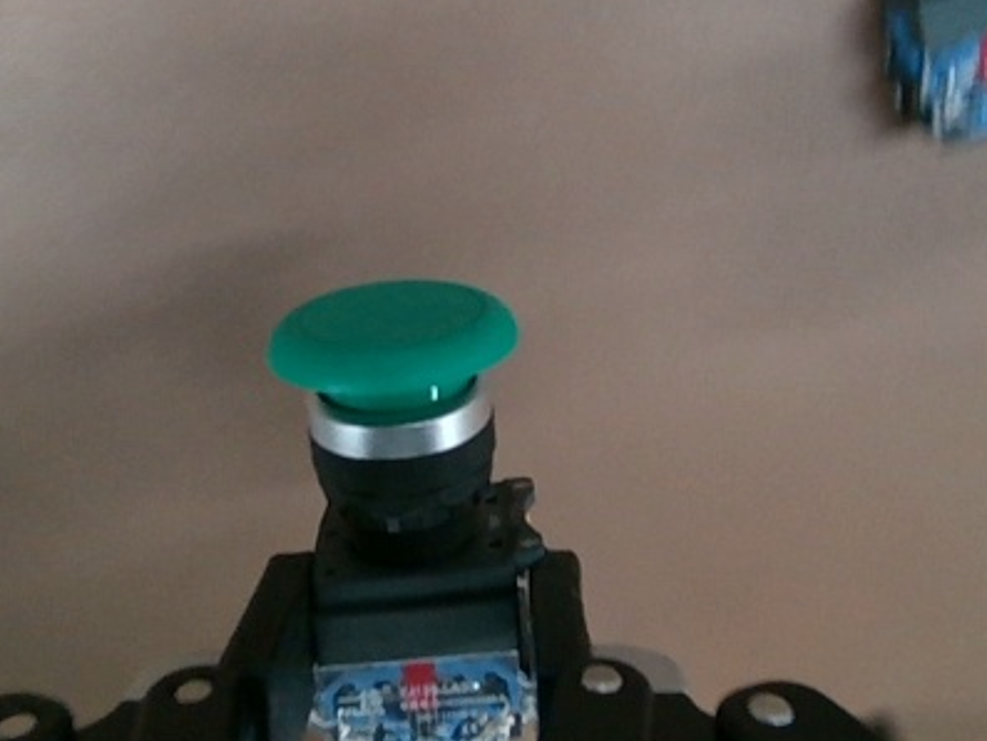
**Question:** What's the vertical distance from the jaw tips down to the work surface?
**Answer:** 13.8 centimeters.

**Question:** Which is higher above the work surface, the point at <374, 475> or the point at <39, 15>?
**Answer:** The point at <374, 475>.

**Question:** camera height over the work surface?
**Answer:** 27.1 centimeters.

